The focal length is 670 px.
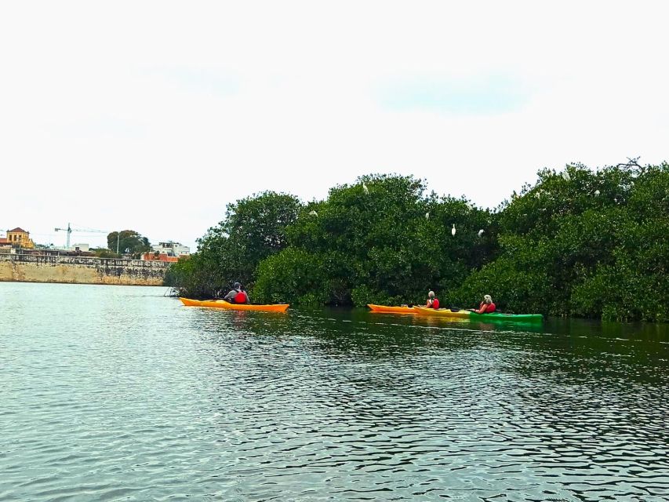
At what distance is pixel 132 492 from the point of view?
8.70m

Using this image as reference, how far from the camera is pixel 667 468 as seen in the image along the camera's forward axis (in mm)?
10250

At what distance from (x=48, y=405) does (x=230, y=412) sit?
377cm

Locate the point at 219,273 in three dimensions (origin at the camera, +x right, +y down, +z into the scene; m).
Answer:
(-12.52, 2.43, 72.31)

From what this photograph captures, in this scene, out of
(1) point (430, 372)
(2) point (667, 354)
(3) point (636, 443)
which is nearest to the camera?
(3) point (636, 443)

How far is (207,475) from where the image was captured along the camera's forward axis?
31.0 feet

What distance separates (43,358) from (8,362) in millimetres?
1256

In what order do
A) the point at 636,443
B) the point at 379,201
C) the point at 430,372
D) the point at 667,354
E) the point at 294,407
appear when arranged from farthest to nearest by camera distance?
the point at 379,201 > the point at 667,354 > the point at 430,372 > the point at 294,407 > the point at 636,443

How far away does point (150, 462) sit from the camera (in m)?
9.99

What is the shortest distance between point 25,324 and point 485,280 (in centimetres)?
3163

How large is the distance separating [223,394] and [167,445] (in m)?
4.26

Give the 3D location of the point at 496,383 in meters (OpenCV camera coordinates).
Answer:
(4.26, 3.49, 17.45)

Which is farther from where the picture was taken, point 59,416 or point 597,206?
point 597,206

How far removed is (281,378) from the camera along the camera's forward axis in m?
17.6

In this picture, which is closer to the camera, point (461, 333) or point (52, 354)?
point (52, 354)

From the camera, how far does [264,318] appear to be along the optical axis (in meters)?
40.1

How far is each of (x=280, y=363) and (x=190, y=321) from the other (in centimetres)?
1792

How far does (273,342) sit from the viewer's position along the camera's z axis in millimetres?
26250

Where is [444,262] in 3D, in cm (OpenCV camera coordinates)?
(921, 95, 5584)

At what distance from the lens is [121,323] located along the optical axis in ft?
116

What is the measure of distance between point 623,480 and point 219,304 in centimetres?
4095

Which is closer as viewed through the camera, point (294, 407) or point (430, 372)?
point (294, 407)

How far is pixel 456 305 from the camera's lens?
52.5 metres
